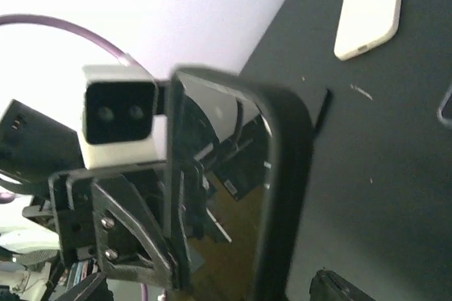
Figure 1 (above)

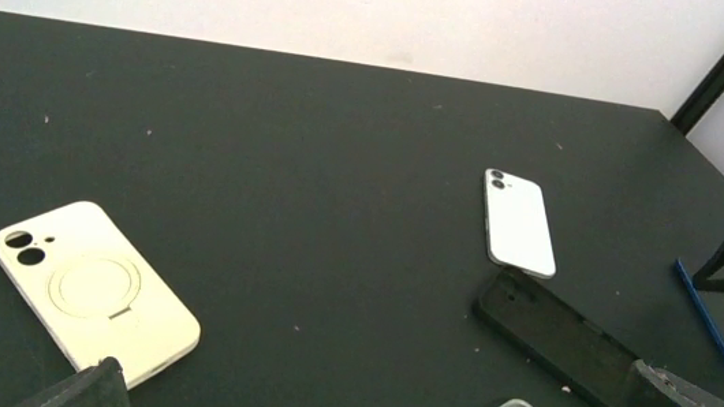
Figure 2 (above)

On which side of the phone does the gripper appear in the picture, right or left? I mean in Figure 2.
Right.

